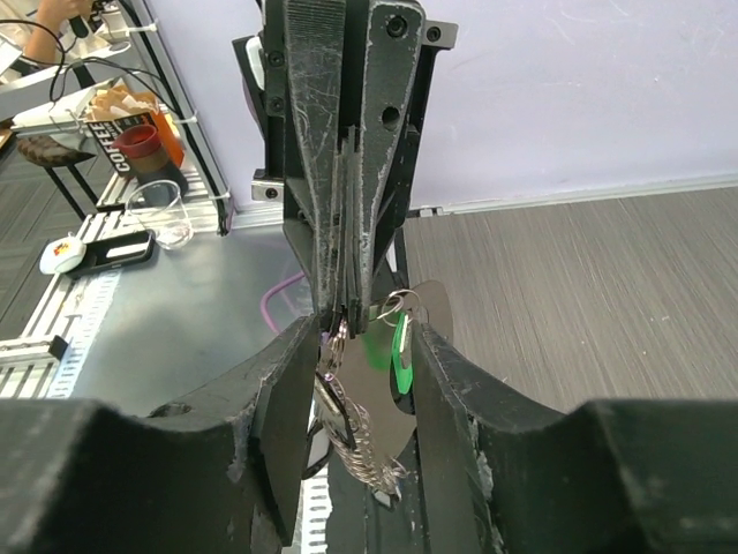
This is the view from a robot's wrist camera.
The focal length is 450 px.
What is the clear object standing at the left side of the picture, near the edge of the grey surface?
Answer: A clear drinking glass
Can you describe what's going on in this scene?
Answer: A black robotic gripper is holding a bunch of keys with a metal chain and a green piece hanging from it. Beyond it is a grey surface with a clear glass near its edge, next to metal shelving that holds various items. A pale wall and a grey wood-look floor fill the background.
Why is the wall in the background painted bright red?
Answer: The wall isn't bright red; it's a pale, lavender-white colour.
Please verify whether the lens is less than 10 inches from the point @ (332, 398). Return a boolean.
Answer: true
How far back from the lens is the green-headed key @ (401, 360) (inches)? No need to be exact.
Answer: 7
